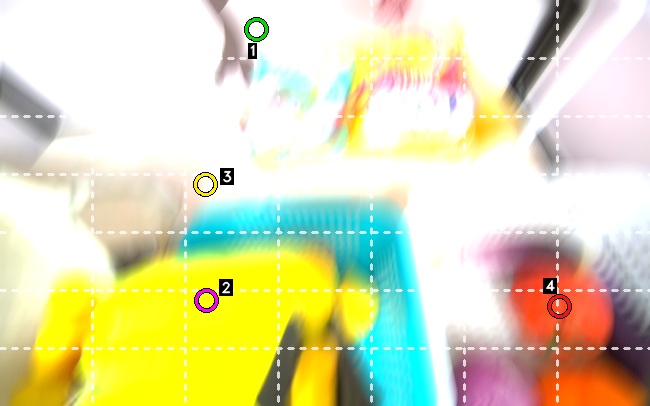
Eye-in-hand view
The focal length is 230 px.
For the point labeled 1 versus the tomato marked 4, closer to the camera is the tomato marked 4.
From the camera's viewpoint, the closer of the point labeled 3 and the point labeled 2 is the point labeled 2.
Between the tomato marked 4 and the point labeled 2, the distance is 31 cm.
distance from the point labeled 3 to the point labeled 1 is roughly 27 cm
